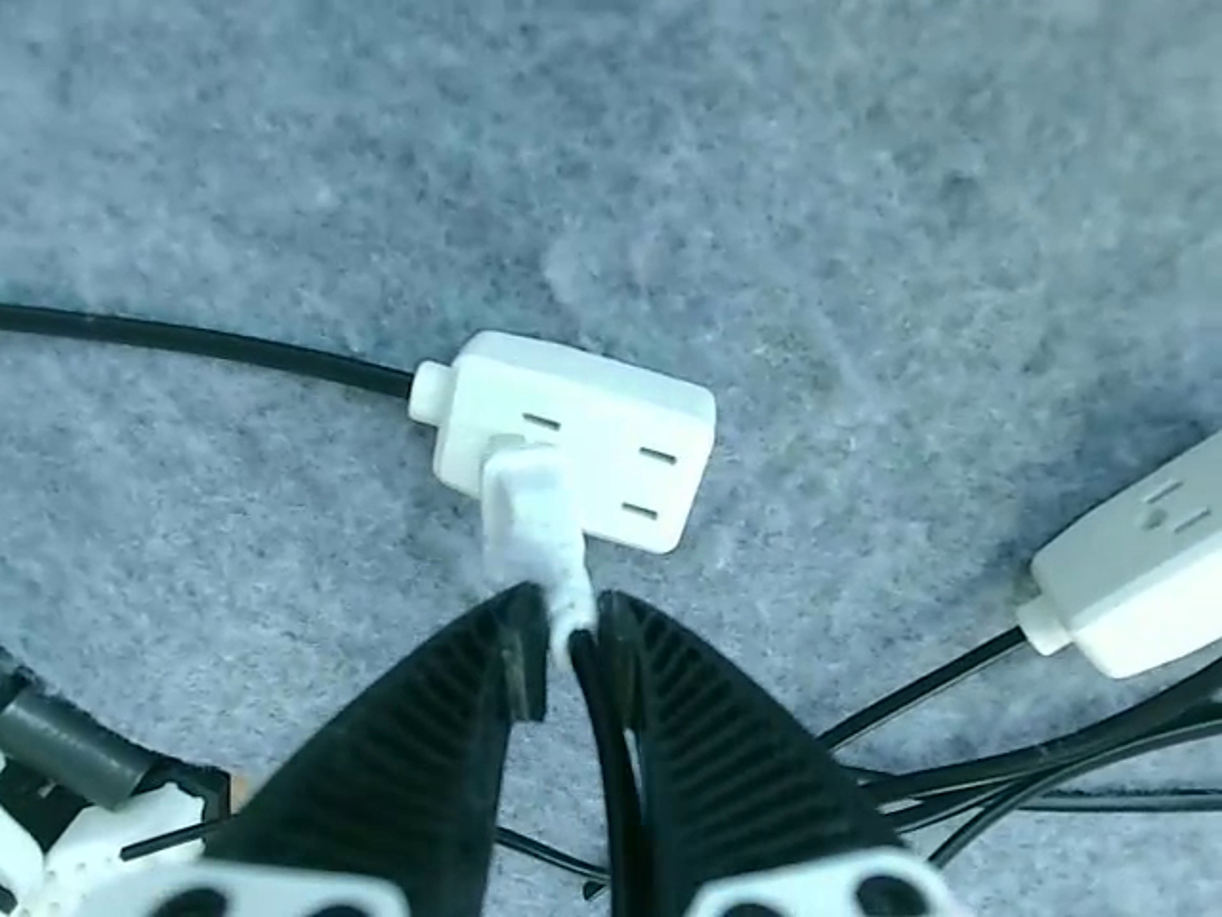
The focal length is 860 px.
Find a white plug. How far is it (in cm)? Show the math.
Pixel: (631, 428)
Edges: (413, 392), (700, 476)
Size in the image = sqrt((700 - 413)**2 + (476 - 392)**2) = 299 px
True size ~ 5.8 cm
Depth = focal length * true size / size in the image = 860 * 5.8 / 299 = 16.7 cm
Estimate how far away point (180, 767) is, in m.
0.212
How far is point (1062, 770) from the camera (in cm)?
20.1
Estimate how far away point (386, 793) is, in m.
0.088
